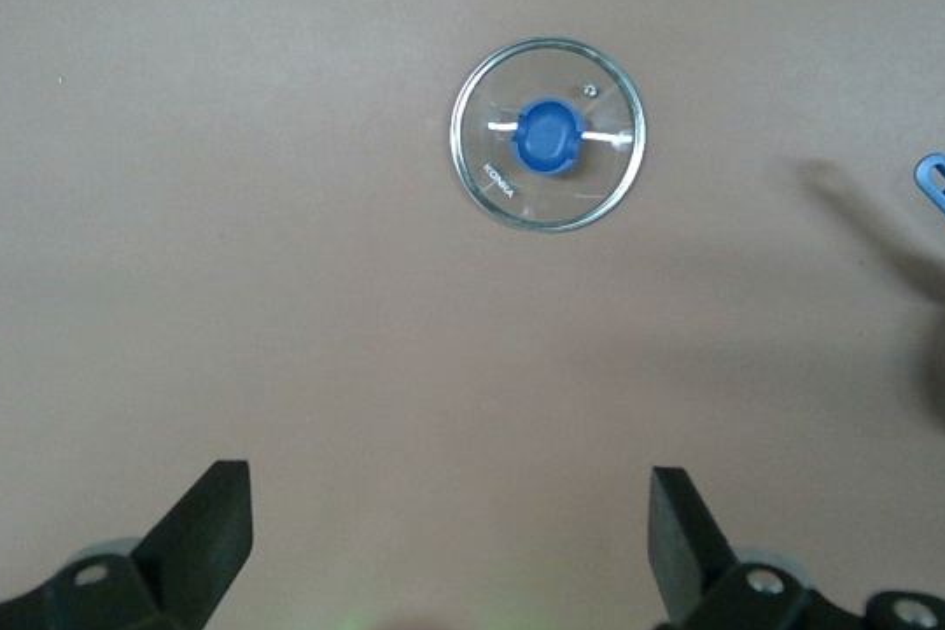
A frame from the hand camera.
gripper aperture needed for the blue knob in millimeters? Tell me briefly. roughly 52 mm
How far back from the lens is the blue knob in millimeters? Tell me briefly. About 558 mm from the camera.
